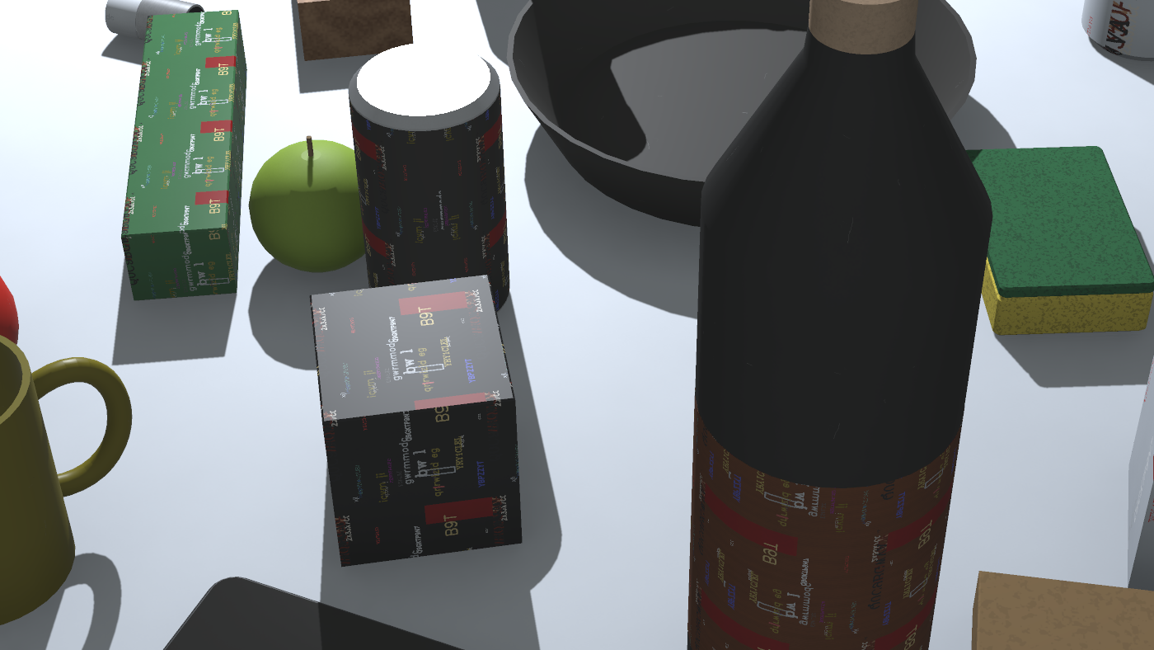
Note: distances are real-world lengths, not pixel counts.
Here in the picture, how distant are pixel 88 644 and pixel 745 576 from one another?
0.278m

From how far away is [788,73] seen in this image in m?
0.575

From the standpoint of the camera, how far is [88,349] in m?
0.914

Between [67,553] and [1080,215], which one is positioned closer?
[67,553]

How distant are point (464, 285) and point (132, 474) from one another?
0.168 m

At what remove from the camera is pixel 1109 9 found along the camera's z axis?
107.2 centimetres

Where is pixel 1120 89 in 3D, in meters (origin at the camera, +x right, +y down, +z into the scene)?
(0.292, -0.126, 1.065)

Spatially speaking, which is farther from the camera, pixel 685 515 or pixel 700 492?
pixel 685 515

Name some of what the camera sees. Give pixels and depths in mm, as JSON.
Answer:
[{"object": "box", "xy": [417, 420], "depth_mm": 762}, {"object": "can", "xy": [430, 167], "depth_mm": 851}]

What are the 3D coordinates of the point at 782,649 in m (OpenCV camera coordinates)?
(0.070, 0.110, 0.671)

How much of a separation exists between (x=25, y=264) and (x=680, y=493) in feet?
1.151

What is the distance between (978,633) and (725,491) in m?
0.157

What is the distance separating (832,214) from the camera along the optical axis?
0.565 m

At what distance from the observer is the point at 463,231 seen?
87.8 cm

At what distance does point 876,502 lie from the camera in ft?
2.051

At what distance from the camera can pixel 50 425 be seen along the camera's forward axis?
2.871ft

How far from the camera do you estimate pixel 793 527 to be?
633 mm

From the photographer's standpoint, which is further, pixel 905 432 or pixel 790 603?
pixel 790 603
